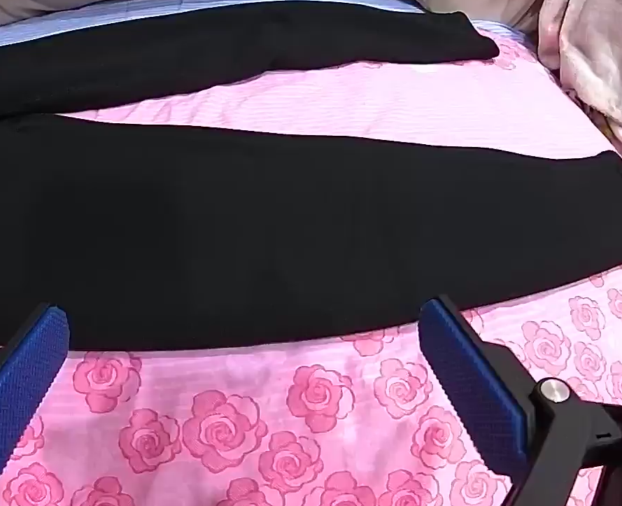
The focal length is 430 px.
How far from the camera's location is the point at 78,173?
0.823 ft

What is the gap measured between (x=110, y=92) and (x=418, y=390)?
1.035 ft

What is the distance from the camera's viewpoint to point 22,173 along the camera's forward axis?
0.241m

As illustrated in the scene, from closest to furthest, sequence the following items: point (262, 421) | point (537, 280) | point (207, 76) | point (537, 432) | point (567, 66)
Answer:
1. point (537, 432)
2. point (262, 421)
3. point (537, 280)
4. point (207, 76)
5. point (567, 66)

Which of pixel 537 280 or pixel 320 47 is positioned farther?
pixel 320 47

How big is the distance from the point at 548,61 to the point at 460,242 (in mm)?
397

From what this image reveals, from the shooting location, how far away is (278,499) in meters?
0.169

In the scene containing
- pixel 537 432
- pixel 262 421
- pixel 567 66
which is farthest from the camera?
pixel 567 66

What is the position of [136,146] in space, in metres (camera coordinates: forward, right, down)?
(0.270, -0.118, -0.070)

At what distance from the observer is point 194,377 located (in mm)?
199

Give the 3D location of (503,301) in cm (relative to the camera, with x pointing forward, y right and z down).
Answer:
(25.3, 12.1, 3.4)

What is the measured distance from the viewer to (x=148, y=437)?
0.577 ft

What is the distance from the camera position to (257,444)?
18.4 centimetres

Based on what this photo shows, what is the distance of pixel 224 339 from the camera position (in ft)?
0.696

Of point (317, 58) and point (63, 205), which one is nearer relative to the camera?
point (63, 205)

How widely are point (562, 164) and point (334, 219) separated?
0.715 feet

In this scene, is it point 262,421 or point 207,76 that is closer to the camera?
point 262,421

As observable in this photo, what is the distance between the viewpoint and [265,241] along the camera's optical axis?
0.805 feet

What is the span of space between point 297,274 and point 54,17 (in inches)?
18.80

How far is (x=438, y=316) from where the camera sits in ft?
0.356

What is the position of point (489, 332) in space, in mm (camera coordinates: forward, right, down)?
(240, 106, 49)

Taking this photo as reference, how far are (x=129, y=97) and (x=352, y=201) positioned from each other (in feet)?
0.665

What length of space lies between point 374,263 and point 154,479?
16.3 centimetres
